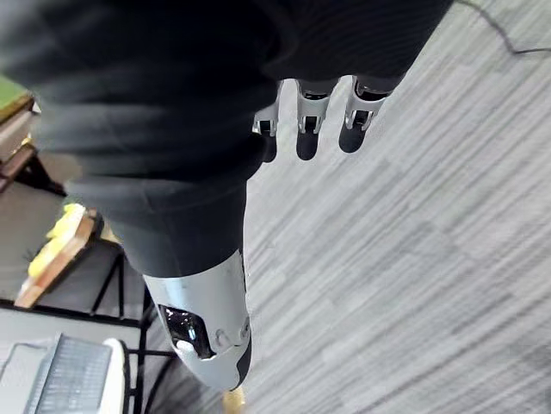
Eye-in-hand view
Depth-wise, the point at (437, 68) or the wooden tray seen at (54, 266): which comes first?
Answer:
The point at (437, 68)
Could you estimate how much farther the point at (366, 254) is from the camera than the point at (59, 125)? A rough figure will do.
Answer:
737 millimeters
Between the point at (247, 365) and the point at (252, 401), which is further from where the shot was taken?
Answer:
The point at (252, 401)
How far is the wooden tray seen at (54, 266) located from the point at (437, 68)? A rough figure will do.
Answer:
1845 millimeters
